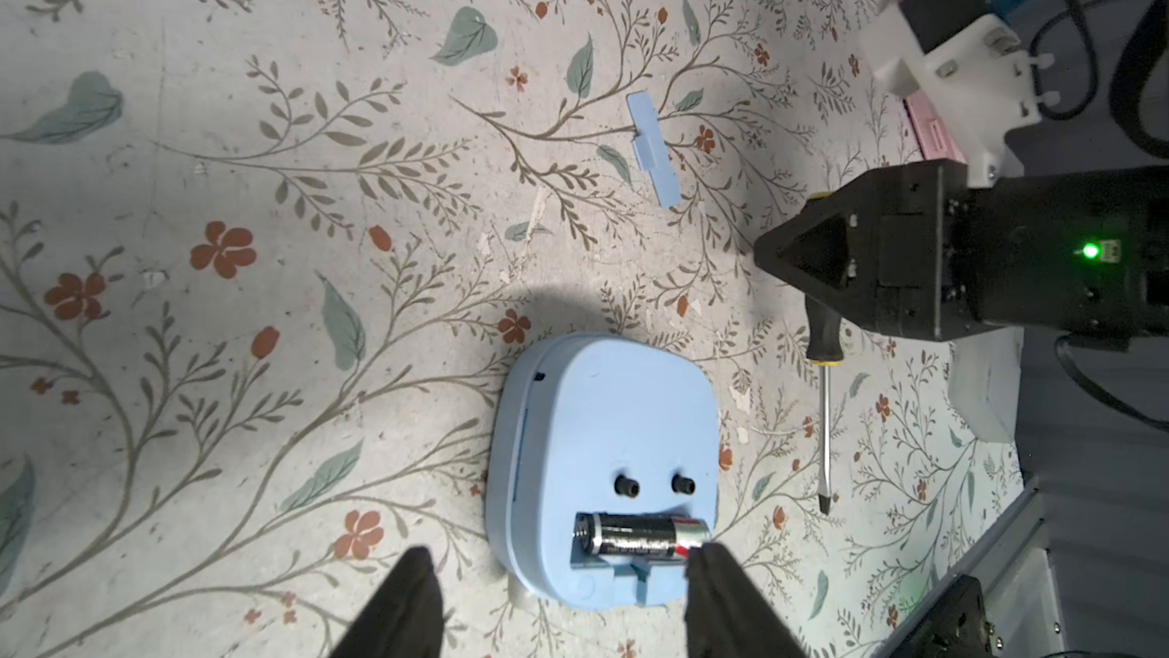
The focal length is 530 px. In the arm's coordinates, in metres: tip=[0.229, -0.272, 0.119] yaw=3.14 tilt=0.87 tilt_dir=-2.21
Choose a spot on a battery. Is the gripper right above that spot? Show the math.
Battery: pixel (608, 536)
Spot straight below the gripper: (379, 485)
Error right in the picture ≈ 0.066 m
Error up in the picture ≈ -0.017 m
Picture right, in the arm's axes = (cos(yaw), sin(yaw)) = (cos(3.14), sin(3.14)) = (-1.000, 0.002)
Picture up, in the arm's axes = (-sin(yaw), cos(yaw)) = (-0.002, -1.000)
Move = error right × picture right + error up × picture up = 0.066 × (-1.000, 0.002) + (-0.017) × (-0.002, -1.000) = (-0.066, 0.017) m
New position = tip + move = (0.229, -0.272) + (-0.066, 0.017) = (0.163, -0.255) m
Distance to move = √((-0.066)² + 0.017²) = 0.068 m
Lined up (within 0.02 m)? 0.068 ≥ 0.02, so no
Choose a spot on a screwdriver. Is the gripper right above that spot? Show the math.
Screwdriver: pixel (827, 356)
Spot straight below the gripper: (379, 485)
Error right in the picture ≈ 0.233 m
Error up in the picture ≈ 0.043 m
Picture right, in the arm's axes = (cos(yaw), sin(yaw)) = (cos(3.14), sin(3.14)) = (-1.000, 0.002)
Picture up, in the arm's axes = (-sin(yaw), cos(yaw)) = (-0.002, -1.000)
Move = error right × picture right + error up × picture up = 0.233 × (-1.000, 0.002) + 0.043 × (-0.002, -1.000) = (-0.233, -0.043) m
New position = tip + move = (0.229, -0.272) + (-0.233, -0.043) = (-0.004, -0.315) m
Distance to move = √((-0.233)² + (-0.043)²) = 0.237 m
Lined up (within 0.02 m)? 0.237 ≥ 0.02, so no
